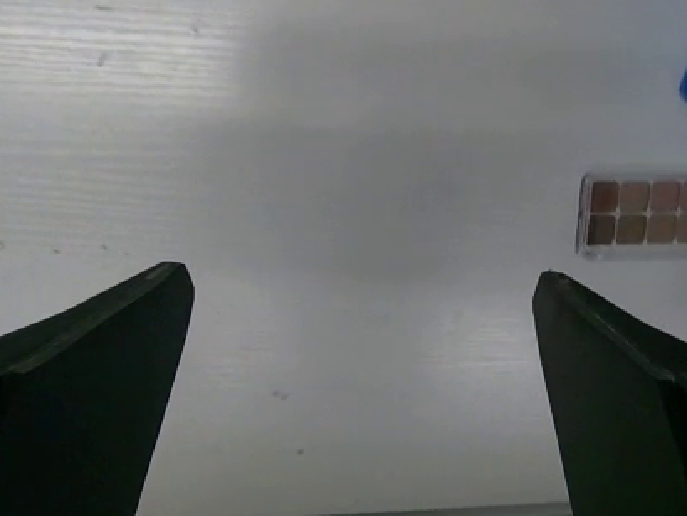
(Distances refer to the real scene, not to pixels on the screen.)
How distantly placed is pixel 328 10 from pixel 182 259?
0.157m

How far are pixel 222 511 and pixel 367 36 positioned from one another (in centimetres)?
29.5

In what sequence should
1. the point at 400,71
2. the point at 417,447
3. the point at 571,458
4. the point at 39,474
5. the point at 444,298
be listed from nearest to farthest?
the point at 39,474
the point at 571,458
the point at 400,71
the point at 444,298
the point at 417,447

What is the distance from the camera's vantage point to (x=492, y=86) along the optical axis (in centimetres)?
36.4

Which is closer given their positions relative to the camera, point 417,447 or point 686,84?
point 686,84

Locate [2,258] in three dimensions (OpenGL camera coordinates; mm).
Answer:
(-180, 1, -359)

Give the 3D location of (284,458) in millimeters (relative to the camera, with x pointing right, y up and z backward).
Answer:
(-35, -121, -413)

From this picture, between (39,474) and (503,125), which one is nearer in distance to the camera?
(39,474)

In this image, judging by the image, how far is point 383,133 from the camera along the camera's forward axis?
1.195ft

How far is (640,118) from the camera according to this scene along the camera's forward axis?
380 millimetres

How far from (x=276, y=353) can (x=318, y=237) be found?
73 millimetres

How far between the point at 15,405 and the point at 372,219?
1.000ft

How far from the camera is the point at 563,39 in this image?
0.362m

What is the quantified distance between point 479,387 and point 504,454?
54 mm

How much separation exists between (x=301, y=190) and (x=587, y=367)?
26.6cm

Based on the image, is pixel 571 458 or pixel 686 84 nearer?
pixel 571 458

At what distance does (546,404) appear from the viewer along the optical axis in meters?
0.427

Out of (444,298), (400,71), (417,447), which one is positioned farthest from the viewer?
(417,447)

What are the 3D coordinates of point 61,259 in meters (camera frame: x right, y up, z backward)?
(-0.151, 0.000, -0.363)

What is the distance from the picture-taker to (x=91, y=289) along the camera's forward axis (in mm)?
369

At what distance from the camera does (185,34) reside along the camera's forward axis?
33.8 cm

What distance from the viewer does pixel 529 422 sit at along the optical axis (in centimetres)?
43.0

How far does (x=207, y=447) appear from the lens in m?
0.405
